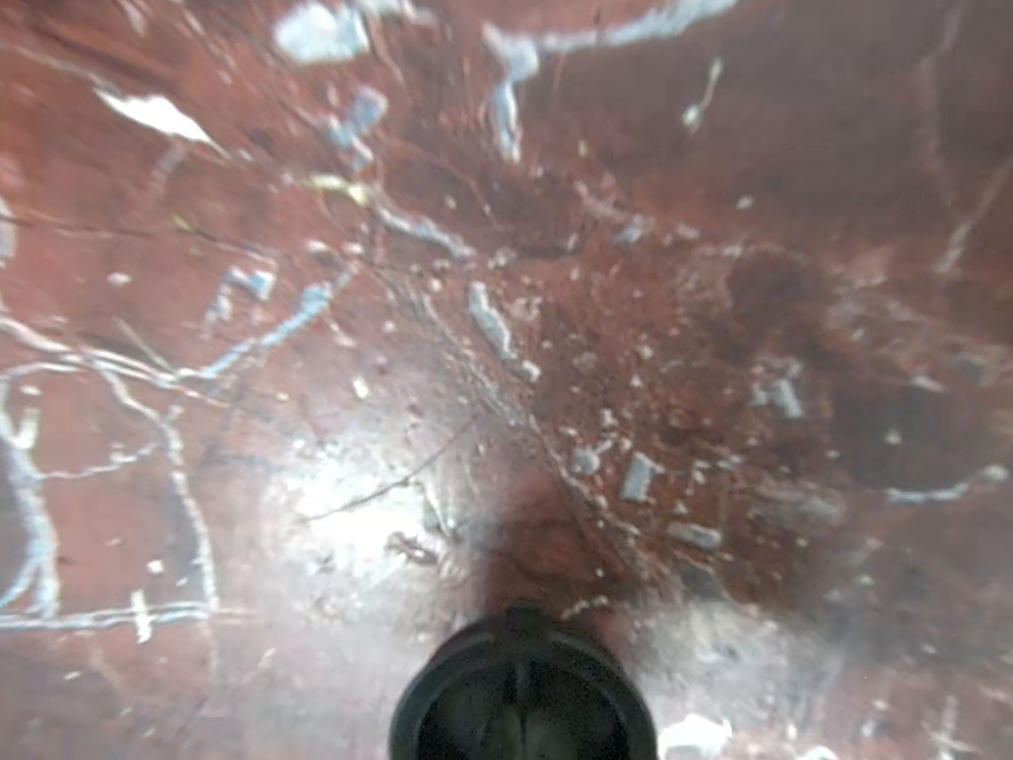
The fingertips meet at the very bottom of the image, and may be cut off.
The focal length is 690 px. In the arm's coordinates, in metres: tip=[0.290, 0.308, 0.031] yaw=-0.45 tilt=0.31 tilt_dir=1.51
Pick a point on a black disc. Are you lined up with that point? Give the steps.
Black disc: at (409, 734)
Spot straight below the gripper: (537, 660)
Gap right in the picture ≈ -0.015 m
Gap up in the picture ≈ 0.002 m
Picture right, in the arm's axes = (cos(yaw), sin(yaw)) = (cos(-0.45), sin(-0.45)) = (0.900, -0.435)
Picture up, in the arm's axes = (-sin(yaw), cos(yaw)) = (0.435, 0.900)
Move = gap right · picture right + gap up · picture up = -0.015 · (0.900, -0.435) + 0.002 · (0.435, 0.900) = (-0.013, 0.008) m
New position = tip + move = (0.290, 0.308) + (-0.013, 0.008) = (0.277, 0.316) m
Length of the move = √((-0.013)² + 0.008²) = 0.015 m
Lined up (within 0.02 m)? 0.015 < 0.02, so yes
